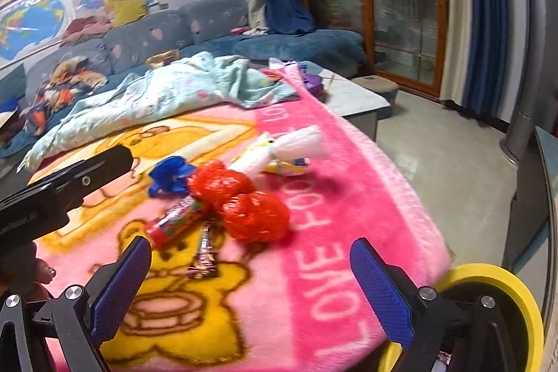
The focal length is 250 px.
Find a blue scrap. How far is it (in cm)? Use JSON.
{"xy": [169, 179], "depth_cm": 35.3}
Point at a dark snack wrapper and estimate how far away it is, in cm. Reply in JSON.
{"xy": [206, 254], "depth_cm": 25.9}
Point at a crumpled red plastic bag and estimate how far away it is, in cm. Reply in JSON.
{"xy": [241, 205], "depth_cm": 26.3}
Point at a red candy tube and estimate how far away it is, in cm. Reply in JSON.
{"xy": [173, 220], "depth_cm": 28.9}
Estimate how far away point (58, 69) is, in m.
1.585
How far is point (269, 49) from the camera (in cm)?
181.2
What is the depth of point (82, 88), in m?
1.622
